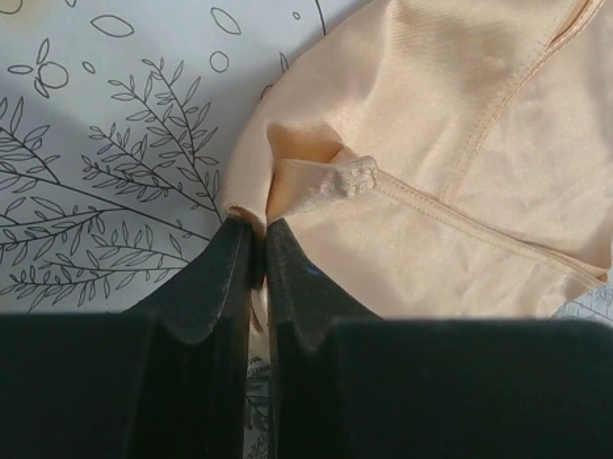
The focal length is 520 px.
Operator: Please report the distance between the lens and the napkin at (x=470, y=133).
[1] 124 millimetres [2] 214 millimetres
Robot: [2]
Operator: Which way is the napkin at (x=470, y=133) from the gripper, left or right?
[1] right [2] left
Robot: [1]
